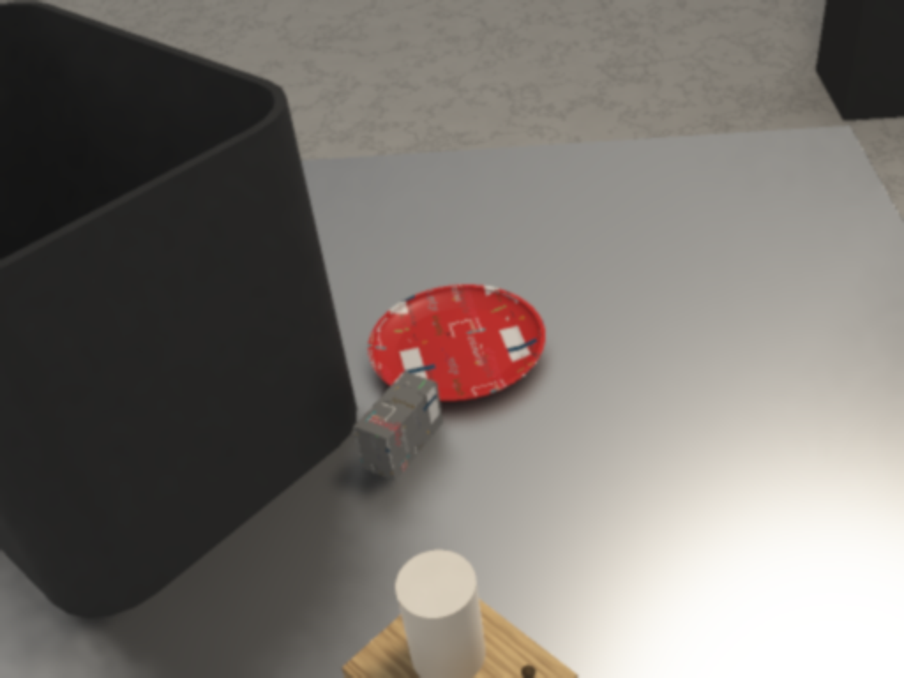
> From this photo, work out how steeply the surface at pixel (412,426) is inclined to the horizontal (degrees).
89 degrees
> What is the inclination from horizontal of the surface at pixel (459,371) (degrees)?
0 degrees
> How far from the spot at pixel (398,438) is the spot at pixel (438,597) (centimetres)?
16.2 centimetres
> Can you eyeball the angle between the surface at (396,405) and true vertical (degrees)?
90 degrees
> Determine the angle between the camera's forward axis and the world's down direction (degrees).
50 degrees
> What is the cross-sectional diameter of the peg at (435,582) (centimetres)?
4.0 centimetres
